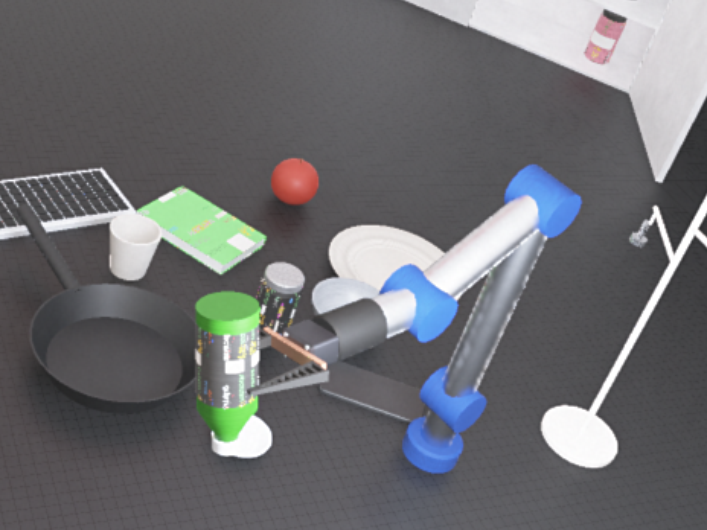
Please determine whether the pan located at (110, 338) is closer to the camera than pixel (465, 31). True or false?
true
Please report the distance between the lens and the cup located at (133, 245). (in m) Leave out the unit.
1.67
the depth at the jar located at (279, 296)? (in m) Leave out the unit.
1.66
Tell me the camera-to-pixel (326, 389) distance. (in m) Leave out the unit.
1.64
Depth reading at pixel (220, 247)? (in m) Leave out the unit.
1.82
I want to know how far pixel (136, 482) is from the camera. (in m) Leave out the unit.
1.41
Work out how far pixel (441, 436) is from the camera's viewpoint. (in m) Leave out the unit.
1.55
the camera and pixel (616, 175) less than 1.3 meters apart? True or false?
false
